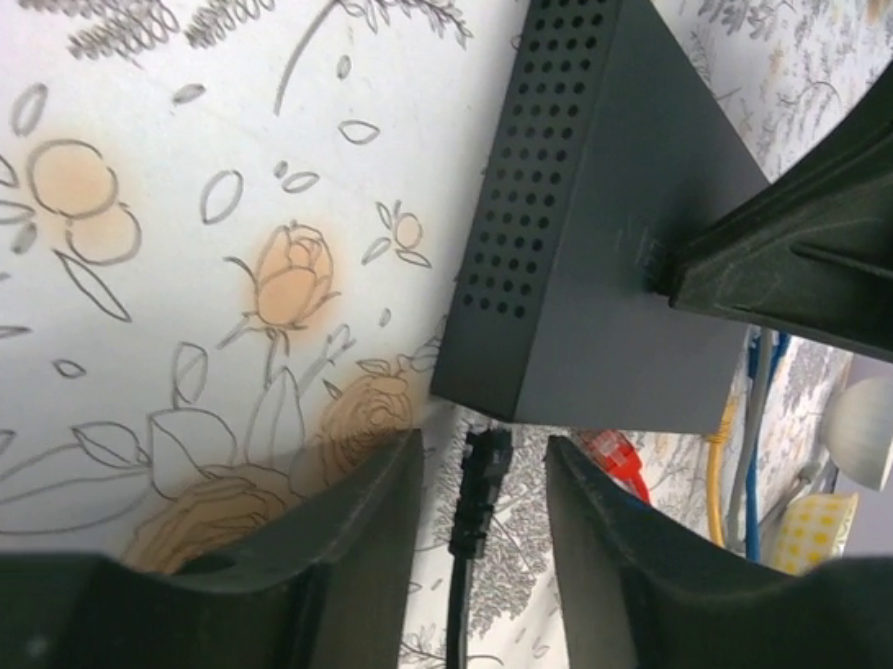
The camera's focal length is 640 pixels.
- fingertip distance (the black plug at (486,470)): 0.3 inches.
